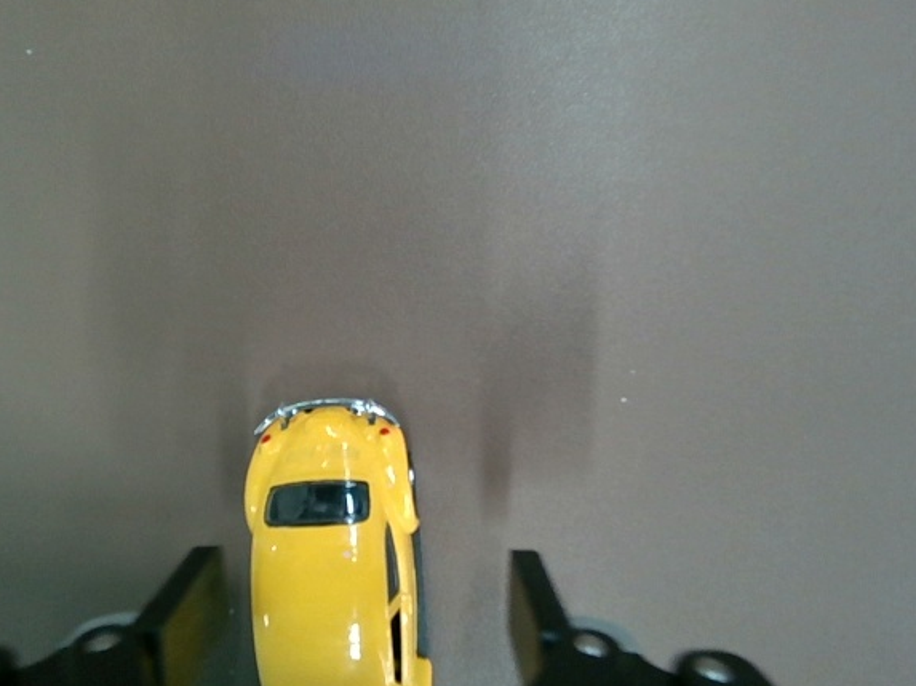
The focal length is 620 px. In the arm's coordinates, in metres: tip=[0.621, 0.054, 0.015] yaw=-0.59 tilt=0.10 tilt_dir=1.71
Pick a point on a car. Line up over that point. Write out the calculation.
Car: pixel (331, 579)
Where the gripper would land: (370, 574)
Gap right in the picture: about -0.008 m
Gap up in the picture: about 0.003 m
Picture right, in the arm's axes = (cos(yaw), sin(yaw)) = (cos(-0.59), sin(-0.59)) = (0.831, -0.556)
Picture up, in the arm's axes = (-sin(yaw), cos(yaw)) = (0.556, 0.831)
Move = gap right * picture right + gap up * picture up = -0.008 * (0.831, -0.556) + 0.003 * (0.556, 0.831) = (-0.005, 0.007) m
Target = tip + move = (0.621, 0.054) + (-0.005, 0.007) = (0.616, 0.061) m
Distance to move = sqrt((-0.005)^2 + 0.007^2) = 0.009 m
Lined up already (within 0.02 m)? 0.009 < 0.02, so yes
